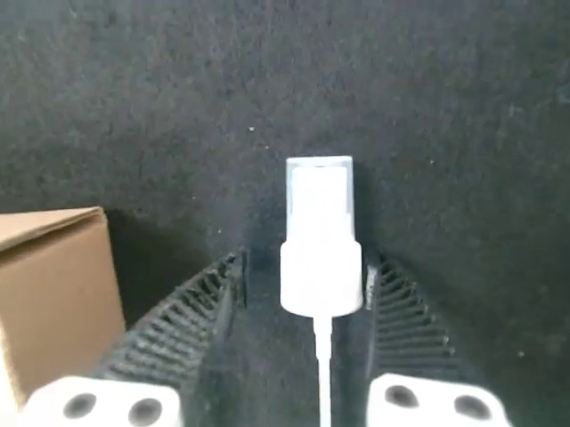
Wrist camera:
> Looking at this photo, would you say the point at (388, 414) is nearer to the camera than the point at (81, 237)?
yes
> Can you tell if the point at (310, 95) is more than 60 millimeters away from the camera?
yes
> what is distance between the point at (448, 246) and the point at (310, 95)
approximately 70 millimeters
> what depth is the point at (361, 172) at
approximately 136 millimeters
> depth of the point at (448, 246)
approximately 138 millimeters
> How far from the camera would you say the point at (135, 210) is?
approximately 144 millimeters
